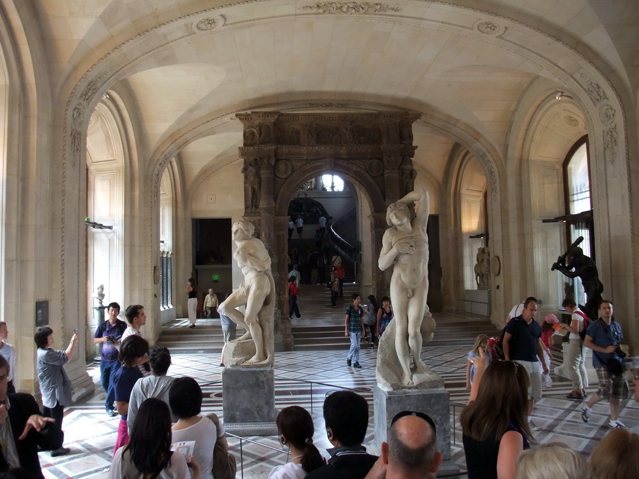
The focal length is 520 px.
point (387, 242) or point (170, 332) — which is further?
point (170, 332)

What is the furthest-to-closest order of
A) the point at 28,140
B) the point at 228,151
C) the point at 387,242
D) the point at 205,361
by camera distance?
the point at 228,151, the point at 205,361, the point at 28,140, the point at 387,242

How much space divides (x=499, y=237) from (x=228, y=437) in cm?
965

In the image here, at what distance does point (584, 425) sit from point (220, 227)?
1795 cm

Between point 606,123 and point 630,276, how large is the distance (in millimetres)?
2597

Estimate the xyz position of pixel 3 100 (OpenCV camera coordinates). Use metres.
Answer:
(-4.11, -1.81, 6.74)

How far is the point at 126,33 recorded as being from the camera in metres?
7.92

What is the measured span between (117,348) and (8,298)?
71.4 inches

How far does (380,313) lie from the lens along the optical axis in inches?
396

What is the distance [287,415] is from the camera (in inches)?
92.0

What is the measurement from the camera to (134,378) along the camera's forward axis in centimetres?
359

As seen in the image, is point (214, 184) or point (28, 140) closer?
point (28, 140)

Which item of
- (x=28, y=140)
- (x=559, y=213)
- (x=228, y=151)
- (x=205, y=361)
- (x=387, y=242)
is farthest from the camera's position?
(x=228, y=151)

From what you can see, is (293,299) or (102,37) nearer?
(102,37)

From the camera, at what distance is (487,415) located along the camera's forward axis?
7.10 feet

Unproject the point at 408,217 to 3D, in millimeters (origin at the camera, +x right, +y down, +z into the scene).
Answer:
(838, -203, 4887)

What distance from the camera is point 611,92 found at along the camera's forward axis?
8453 millimetres

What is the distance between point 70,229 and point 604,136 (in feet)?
28.7

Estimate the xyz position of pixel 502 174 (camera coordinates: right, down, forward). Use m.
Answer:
(4.55, -1.61, 12.92)

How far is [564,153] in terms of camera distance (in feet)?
41.4

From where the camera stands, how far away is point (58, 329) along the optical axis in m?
7.44

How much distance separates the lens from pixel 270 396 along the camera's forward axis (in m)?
5.90

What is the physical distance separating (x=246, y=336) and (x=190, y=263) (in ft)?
37.8
